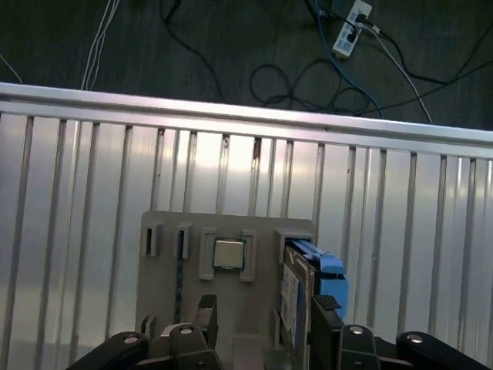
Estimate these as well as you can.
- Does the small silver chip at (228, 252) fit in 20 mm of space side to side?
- no
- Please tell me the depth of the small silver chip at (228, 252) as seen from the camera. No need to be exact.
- 353 mm.
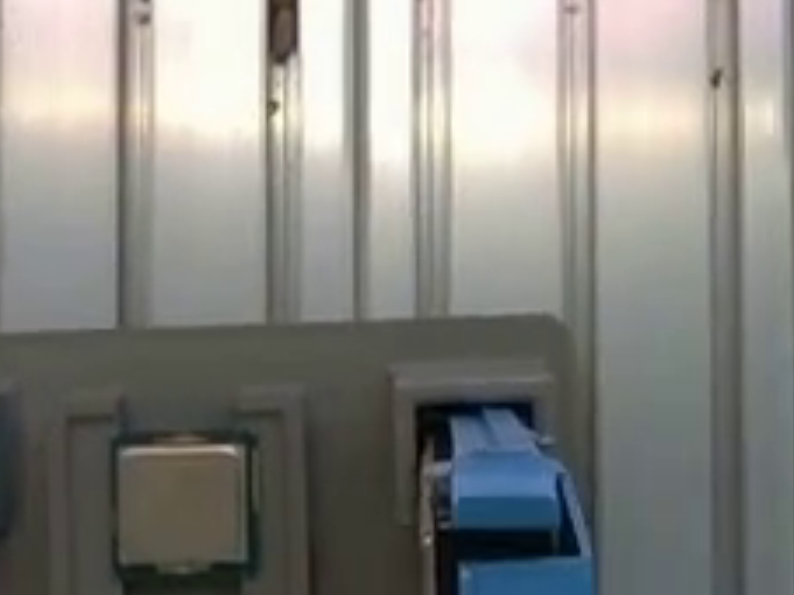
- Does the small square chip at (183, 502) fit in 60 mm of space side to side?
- yes
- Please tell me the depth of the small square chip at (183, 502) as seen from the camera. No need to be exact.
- 349 mm.
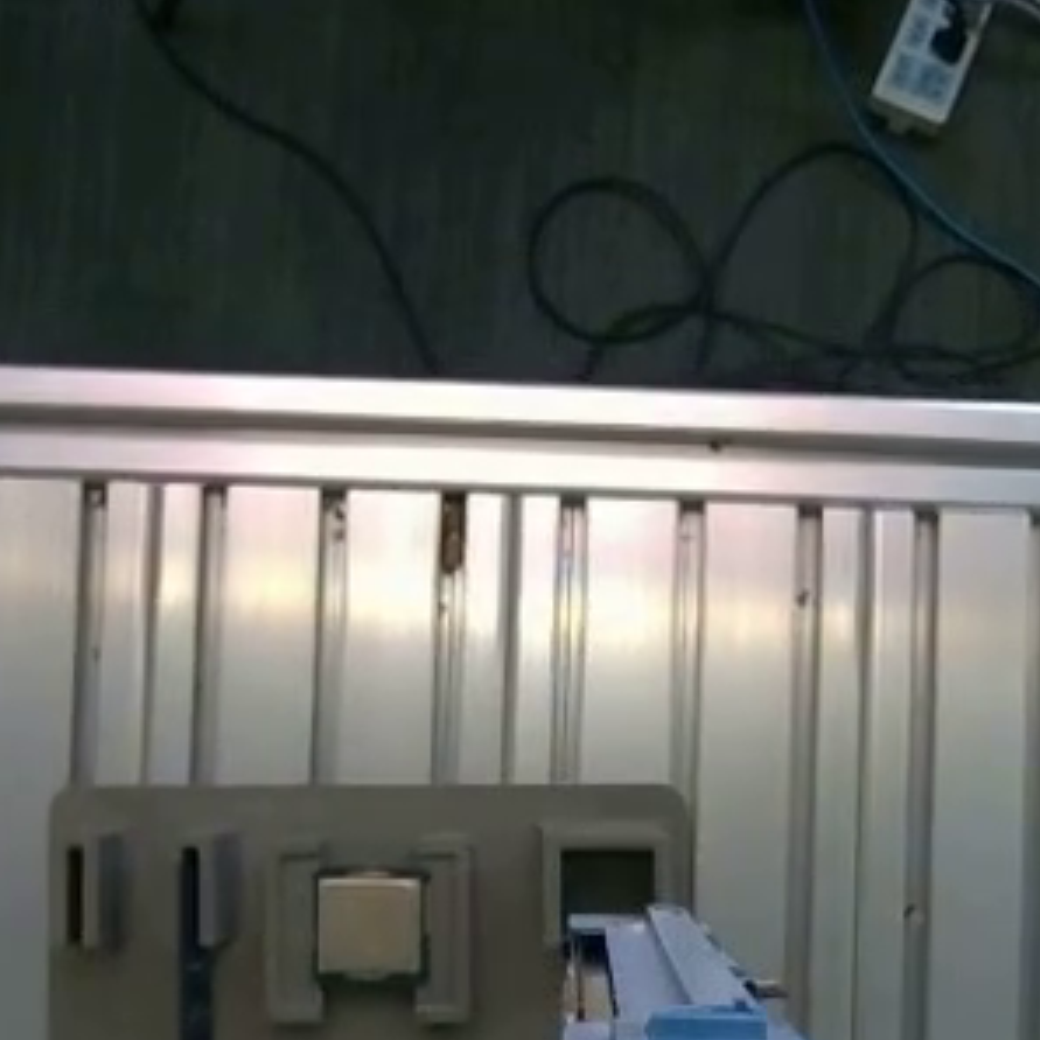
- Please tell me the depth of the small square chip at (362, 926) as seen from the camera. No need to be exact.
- 439 mm.
